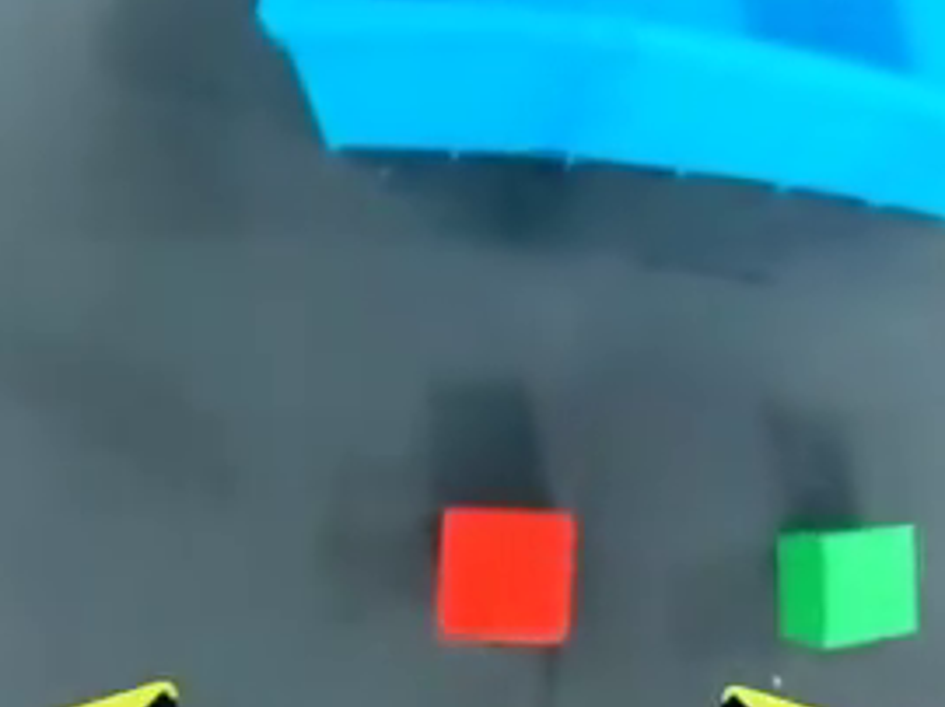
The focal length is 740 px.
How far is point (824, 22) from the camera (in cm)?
21.8
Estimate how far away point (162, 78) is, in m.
0.215
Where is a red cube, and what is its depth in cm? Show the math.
Pixel: (505, 558)
Opposite edges: (503, 641), (509, 508)
Size in the image = √((509 - 503)² + (641 - 508)²) = 133 px
Actual size ≈ 3.1 cm
Depth = focal length × actual size / size in the image = 740 × 3.1 / 133 = 17.2 cm
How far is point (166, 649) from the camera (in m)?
0.191
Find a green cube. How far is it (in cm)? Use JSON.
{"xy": [848, 586], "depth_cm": 16.7}
